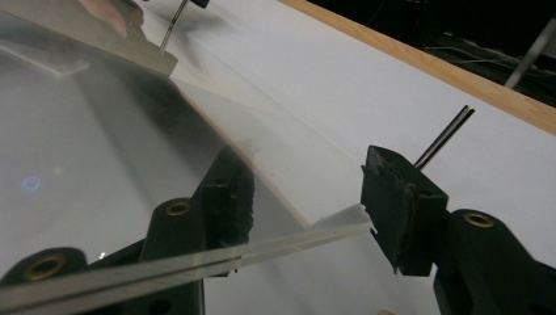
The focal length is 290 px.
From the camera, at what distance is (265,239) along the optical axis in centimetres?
16.4

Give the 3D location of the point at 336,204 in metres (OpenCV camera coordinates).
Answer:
(0.038, 0.029, 0.183)

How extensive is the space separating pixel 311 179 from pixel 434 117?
134 mm

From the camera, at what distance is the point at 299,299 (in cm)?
14.3

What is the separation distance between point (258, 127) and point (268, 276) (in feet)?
0.39

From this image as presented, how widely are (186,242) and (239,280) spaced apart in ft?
0.32

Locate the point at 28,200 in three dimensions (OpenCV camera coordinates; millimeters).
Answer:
(-154, 26, 175)

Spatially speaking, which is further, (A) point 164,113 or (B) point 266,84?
(B) point 266,84

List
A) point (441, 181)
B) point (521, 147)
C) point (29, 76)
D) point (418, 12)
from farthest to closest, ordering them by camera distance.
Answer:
point (418, 12) > point (29, 76) > point (521, 147) > point (441, 181)

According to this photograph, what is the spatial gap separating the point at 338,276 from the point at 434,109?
18.4cm

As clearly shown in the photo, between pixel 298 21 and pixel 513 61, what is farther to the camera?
pixel 513 61

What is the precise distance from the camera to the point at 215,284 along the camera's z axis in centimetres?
14.6

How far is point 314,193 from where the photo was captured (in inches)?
7.38

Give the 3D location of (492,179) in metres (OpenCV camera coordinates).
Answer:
(0.153, 0.015, 0.201)

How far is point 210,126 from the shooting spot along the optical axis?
0.751 ft

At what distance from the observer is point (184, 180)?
191 mm

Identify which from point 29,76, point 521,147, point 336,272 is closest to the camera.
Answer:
point 336,272

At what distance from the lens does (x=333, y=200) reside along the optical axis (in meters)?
0.18

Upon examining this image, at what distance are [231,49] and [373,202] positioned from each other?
0.28 m

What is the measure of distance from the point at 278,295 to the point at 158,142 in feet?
0.46

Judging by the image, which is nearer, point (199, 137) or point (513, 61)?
point (199, 137)

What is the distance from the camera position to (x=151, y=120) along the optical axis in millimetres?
232

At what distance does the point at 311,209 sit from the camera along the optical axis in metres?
0.18
